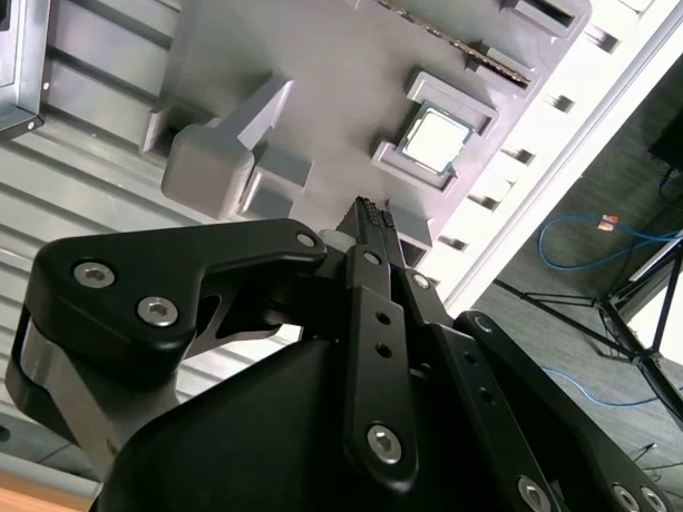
Query: Given 0.18 metres, is the spot at pixel (607, 496) nearer the camera than that?
[A] Yes [B] No
Result: A
Query: What is the depth value of the spot at pixel (353, 262)?
[A] 0.063 metres [B] 0.117 metres
Result: B
Query: Where along the depth axis is the spot at pixel (581, 362), counting from the camera?
[A] 0.743 metres [B] 1.546 metres
Result: B
Query: Range to the spot at pixel (533, 278)?
[A] 1.982 metres [B] 1.376 metres
Result: B
Query: How far is the spot at pixel (533, 278) away from the spot at pixel (581, 362)?
[A] 0.103 metres [B] 0.424 metres [C] 0.863 metres [D] 0.209 metres
Result: B
Query: distance from camera to the spot at pixel (517, 263)?
[A] 2.207 metres [B] 3.616 metres [C] 1.346 metres
Result: C
Query: camera to the spot at pixel (299, 174) distance pls
[A] 0.288 metres [B] 0.522 metres
Result: A
